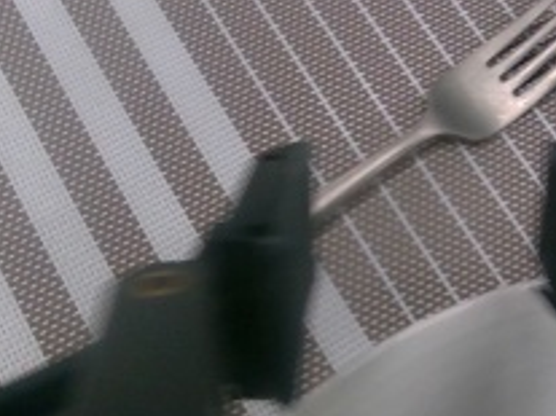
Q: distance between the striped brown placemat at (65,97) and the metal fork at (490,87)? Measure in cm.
I get 11 cm.
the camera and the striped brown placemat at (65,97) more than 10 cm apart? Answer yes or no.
Yes.
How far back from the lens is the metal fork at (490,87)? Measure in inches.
About 6 in from the camera.
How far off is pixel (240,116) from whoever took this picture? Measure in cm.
Its depth is about 16 cm.
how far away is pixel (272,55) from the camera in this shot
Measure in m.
Approximately 0.17 m.
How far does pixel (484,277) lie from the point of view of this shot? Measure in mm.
That's 141 mm.
